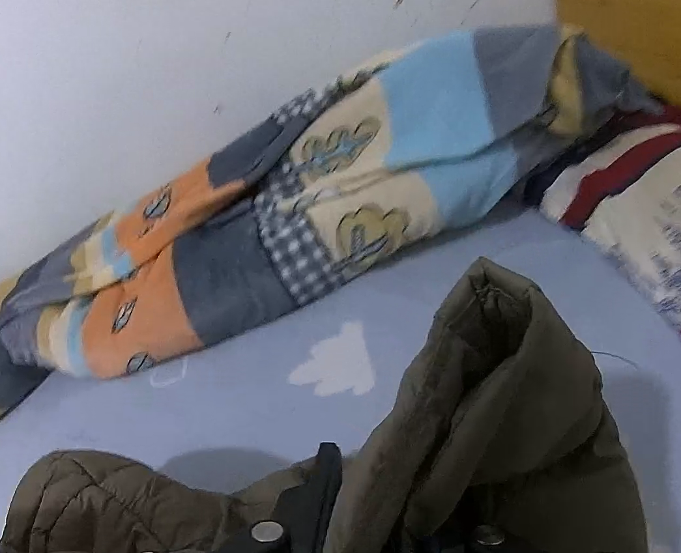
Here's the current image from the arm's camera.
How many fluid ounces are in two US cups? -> 16 fluid ounces
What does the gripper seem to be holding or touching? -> A dark olive-brown padded fabric item
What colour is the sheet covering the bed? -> The sheet is light blue.
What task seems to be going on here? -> Handling or folding something soft on a bed
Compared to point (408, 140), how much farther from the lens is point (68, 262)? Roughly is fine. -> 4 inches
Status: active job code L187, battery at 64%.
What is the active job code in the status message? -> The active job code is L187.
